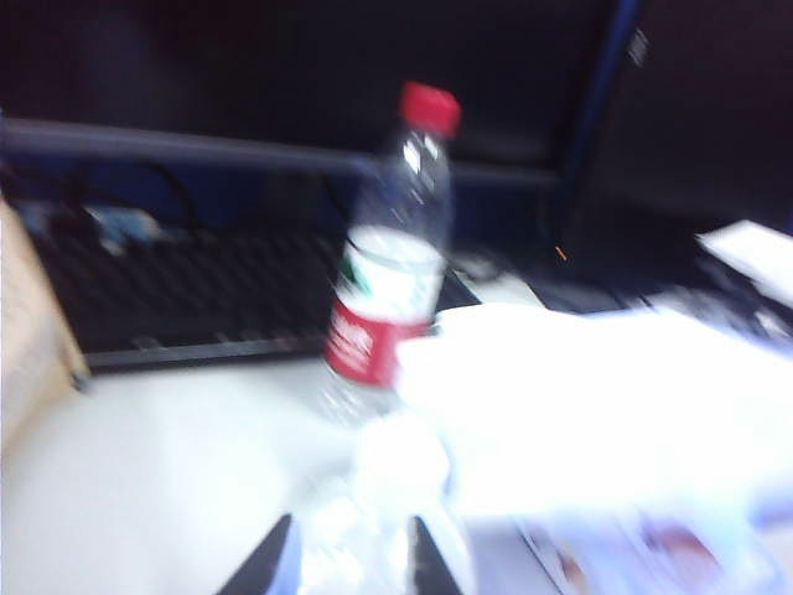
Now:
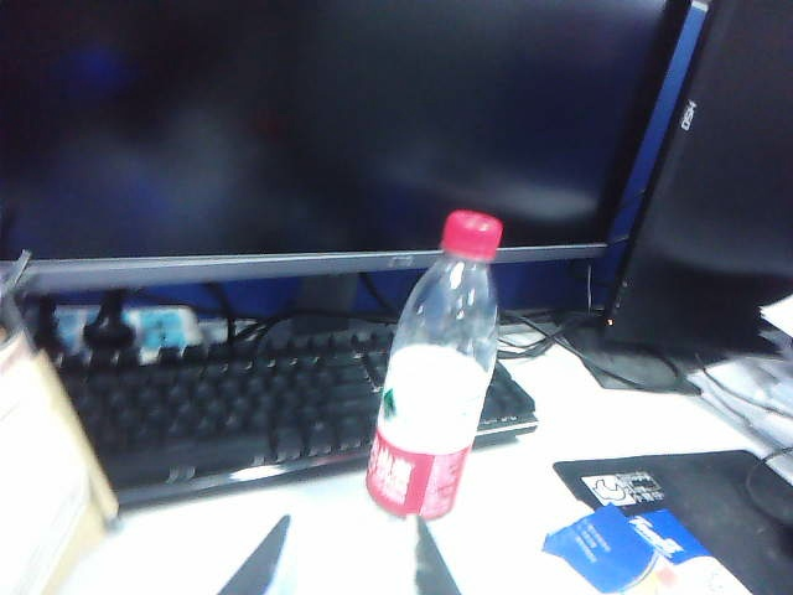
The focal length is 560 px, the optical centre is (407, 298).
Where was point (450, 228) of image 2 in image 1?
[409, 100]
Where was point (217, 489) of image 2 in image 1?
[185, 363]
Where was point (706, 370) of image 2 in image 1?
[645, 298]
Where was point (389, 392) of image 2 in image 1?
[348, 260]
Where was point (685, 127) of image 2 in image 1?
[638, 63]
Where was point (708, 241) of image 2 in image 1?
[652, 173]
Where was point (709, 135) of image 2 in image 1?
[658, 67]
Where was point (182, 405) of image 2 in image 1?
[146, 287]
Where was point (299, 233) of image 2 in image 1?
[264, 124]
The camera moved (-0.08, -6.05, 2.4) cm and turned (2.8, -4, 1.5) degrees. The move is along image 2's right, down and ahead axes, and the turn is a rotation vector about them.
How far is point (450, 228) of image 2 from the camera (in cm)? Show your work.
Match in image 1: (409, 100)
Lens distortion: small
Corrected for the turn = (409, 100) rotated by (-2.8, 4, -1.5) degrees = (443, 129)
Parallax in y = 129 - 228 = -99 px
Pixels from centre = 129 - 298 = -169 px
Depth = (focal length * move down - pixels from centre * move ahead) / parallax = (560 * (-6.05) - (-169) * 2.4) / (-99) = (-3388 - (-405.6)) / (-99) = -2982.4 / (-99) = 30.1 cm
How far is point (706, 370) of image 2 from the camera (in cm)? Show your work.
Match in image 1: (645, 298)
Lens distortion: small
Corrected for the turn = (645, 298) rotated by (-2.8, 4, -1.5) degrees = (693, 319)
Parallax in y = 319 - 370 = -51 px
Pixels from centre = 319 - 298 = 21 px
Depth = (focal length * move down - pixels from centre * move ahead) / parallax = (560 * (-6.05) - 21 * 2.4) / (-51) = (-3388 - 50.4) / (-51) = -3438.4 / (-51) = 67.4 cm
